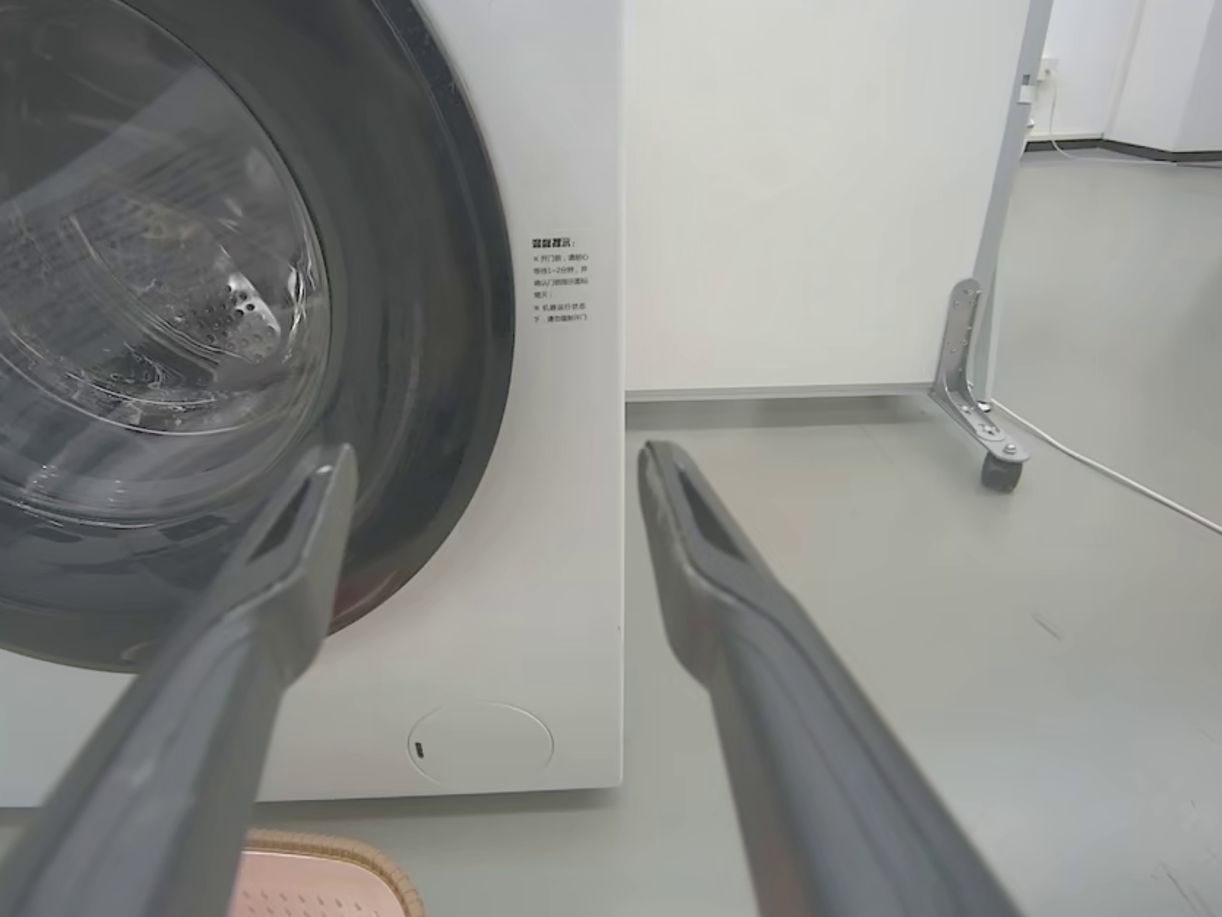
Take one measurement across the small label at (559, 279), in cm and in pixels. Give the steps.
Real span: about 4.8 cm
Endpoints: (559, 236), (559, 325)
Span in the image = 325 - 236 = 89 px
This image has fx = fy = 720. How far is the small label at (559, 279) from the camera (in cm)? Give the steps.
Distance from the camera = focal length * real span / span in the image = 720 * 4.8 / 89 = 38.8 cm
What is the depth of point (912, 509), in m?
0.94
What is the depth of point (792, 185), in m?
0.93
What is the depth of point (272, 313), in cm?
43.3
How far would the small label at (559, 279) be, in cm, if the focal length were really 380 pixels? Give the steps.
Distance from the camera = focal length * real span / span in the image = 380 * 4.8 / 89 = 20.5 cm
